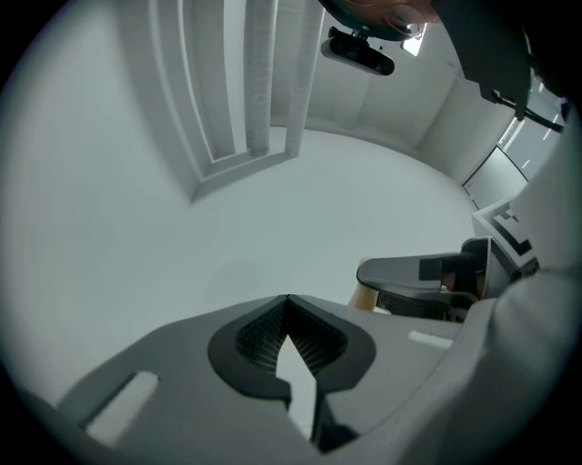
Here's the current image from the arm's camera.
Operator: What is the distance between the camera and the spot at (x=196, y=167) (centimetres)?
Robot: 59 cm.
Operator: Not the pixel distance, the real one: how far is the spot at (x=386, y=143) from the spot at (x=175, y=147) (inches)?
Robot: 100 in.
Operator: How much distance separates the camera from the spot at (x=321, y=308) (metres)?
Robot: 0.08 m.
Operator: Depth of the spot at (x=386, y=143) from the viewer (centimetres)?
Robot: 166 cm.
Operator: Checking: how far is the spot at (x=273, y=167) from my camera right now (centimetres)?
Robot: 74 cm.
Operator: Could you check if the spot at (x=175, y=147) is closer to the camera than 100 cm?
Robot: Yes.
